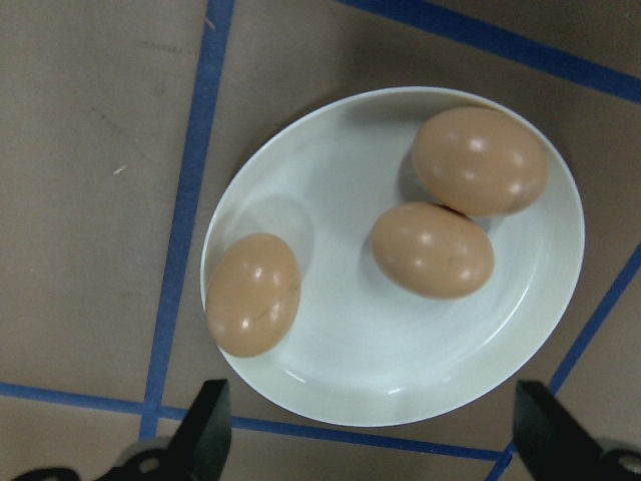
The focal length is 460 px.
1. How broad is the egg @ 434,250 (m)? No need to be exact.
0.04
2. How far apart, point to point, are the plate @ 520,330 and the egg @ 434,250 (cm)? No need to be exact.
10
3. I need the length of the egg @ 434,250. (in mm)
54
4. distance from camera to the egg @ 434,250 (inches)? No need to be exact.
7
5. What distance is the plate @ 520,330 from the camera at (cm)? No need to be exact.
25
